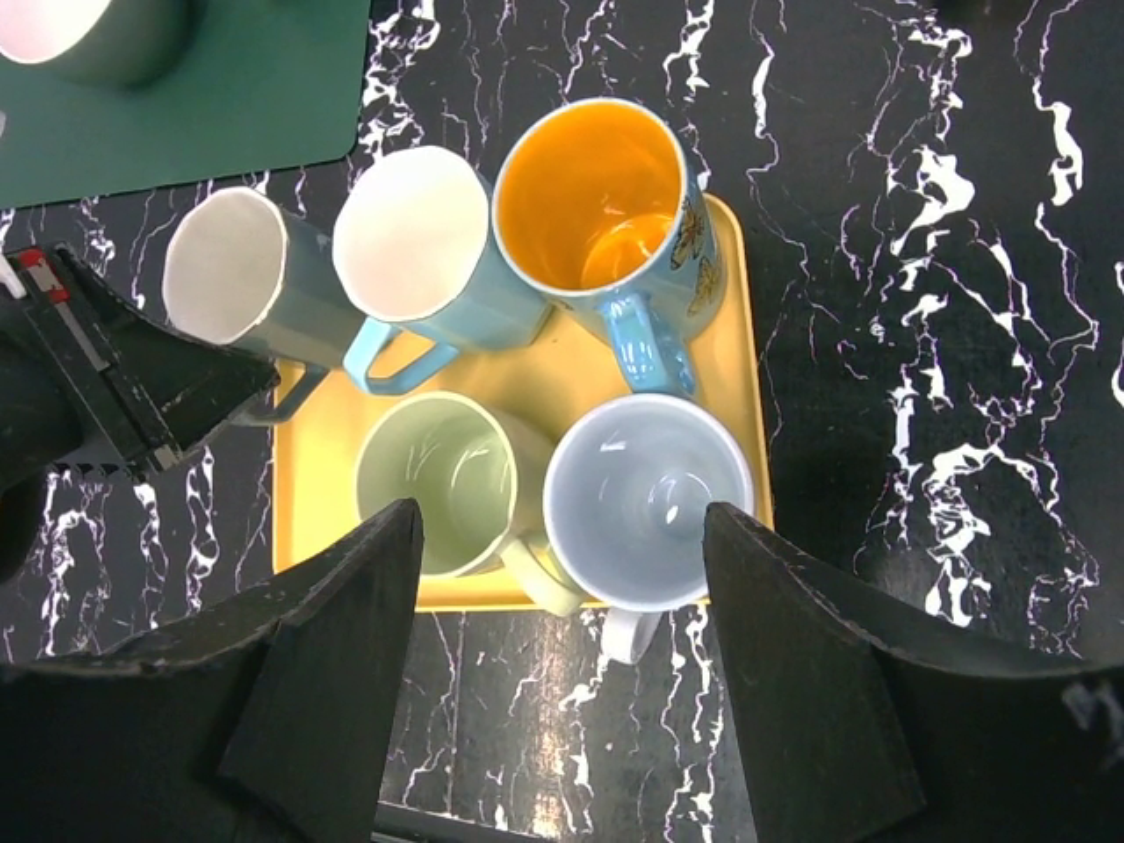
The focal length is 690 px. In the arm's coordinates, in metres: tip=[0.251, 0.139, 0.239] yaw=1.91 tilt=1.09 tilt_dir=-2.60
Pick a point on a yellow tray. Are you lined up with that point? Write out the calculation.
Yellow tray: at (548, 381)
Where the gripper would land, going straight down: (725, 540)
Offset right in the image ≈ -0.095 m
Offset up in the image ≈ 0.092 m
Image right, in the arm's axes = (cos(yaw), sin(yaw)) = (cos(1.91), sin(1.91)) = (-0.333, 0.943)
Image up, in the arm's axes = (-sin(yaw), cos(yaw)) = (-0.943, -0.333)
Move = offset right × image right + offset up × image up = -0.095 × (-0.333, 0.943) + 0.092 × (-0.943, -0.333) = (-0.055, -0.120) m
New position = tip + move = (0.251, 0.139) + (-0.055, -0.120) = (0.196, 0.019) m
Distance to move = √((-0.055)² + (-0.120)²) = 0.132 m
Lined up (within 0.02 m)? 0.132 ≥ 0.02, so no
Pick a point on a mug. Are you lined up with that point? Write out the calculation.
Mug: at (599, 209)
Where the gripper would land, going straight down: (725, 540)
Offset right in the image ≈ -0.049 m
Offset up in the image ≈ 0.171 m
Image right, in the arm's axes = (cos(yaw), sin(yaw)) = (cos(1.91), sin(1.91)) = (-0.333, 0.943)
Image up, in the arm's axes = (-sin(yaw), cos(yaw)) = (-0.943, -0.333)
Move = offset right × image right + offset up × image up = -0.049 × (-0.333, 0.943) + 0.171 × (-0.943, -0.333) = (-0.145, -0.103) m
New position = tip + move = (0.251, 0.139) + (-0.145, -0.103) = (0.106, 0.036) m
Distance to move = √((-0.145)² + (-0.103)²) = 0.178 m
Lined up (within 0.02 m)? 0.178 ≥ 0.02, so no
